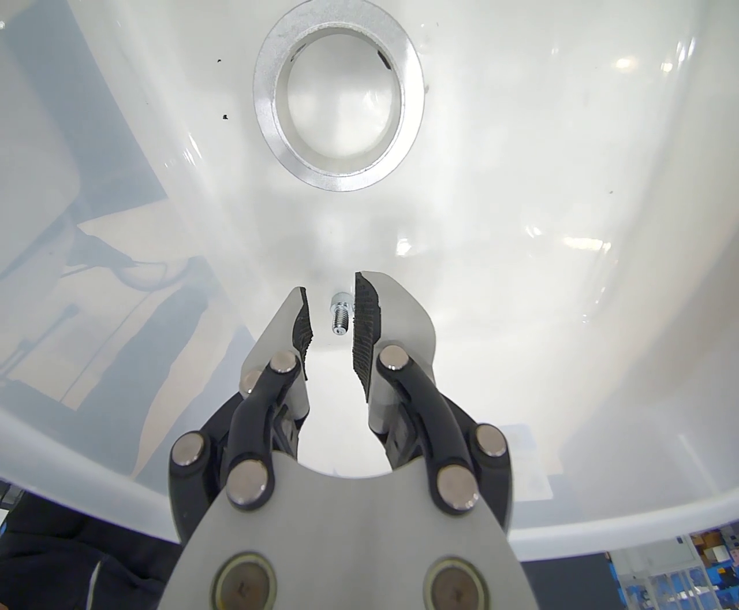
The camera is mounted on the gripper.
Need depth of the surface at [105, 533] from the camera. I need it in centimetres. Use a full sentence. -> Along the camera's viewing axis, the surface at [105, 533] is 46.4 cm out.
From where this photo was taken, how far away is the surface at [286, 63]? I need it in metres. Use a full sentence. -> Looking through the camera, the surface at [286, 63] is about 0.079 m away.
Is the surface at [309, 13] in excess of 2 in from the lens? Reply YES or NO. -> YES
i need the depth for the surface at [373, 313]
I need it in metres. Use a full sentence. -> In camera coordinates, the surface at [373, 313] has a depth of 0.104 m.
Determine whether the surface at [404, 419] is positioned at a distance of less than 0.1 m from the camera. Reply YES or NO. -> YES
